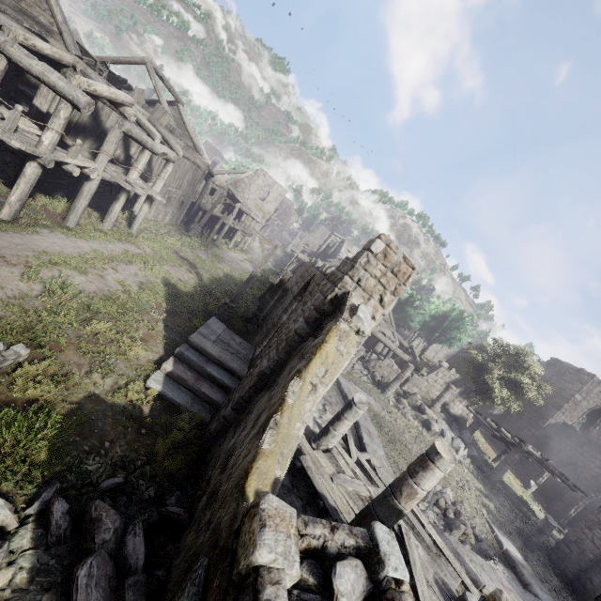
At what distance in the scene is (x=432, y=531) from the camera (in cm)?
875

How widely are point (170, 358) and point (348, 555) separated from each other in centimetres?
791

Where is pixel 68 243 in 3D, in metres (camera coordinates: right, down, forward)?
(-8.50, -2.08, 10.98)

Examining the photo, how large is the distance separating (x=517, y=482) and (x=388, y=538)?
2799cm

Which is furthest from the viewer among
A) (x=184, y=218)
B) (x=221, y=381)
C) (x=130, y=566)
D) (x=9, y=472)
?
(x=184, y=218)

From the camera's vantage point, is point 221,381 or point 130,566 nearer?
point 130,566

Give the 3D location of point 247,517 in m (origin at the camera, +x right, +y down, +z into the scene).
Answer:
(-0.51, 2.08, 2.87)

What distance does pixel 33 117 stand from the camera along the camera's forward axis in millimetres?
11727

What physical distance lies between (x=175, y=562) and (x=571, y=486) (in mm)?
24049

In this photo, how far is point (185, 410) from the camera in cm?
845

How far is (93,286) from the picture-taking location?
9867 mm

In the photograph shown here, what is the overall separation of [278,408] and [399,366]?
2446 centimetres

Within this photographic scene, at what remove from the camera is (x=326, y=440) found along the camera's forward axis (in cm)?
929

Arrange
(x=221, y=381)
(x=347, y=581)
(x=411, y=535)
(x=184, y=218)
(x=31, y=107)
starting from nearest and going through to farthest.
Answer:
(x=347, y=581) → (x=411, y=535) → (x=221, y=381) → (x=31, y=107) → (x=184, y=218)

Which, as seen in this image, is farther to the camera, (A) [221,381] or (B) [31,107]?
(B) [31,107]

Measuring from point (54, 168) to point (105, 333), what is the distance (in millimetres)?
9170

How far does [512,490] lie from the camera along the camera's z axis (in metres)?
20.9

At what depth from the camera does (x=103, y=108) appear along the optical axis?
13398 millimetres

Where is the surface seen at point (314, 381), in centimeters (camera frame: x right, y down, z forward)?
(28, 165, 611)

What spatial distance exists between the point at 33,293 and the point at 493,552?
758 inches

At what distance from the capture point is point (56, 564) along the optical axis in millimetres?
4211

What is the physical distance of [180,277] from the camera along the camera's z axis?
52.2 feet

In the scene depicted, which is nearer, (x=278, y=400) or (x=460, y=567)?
(x=278, y=400)
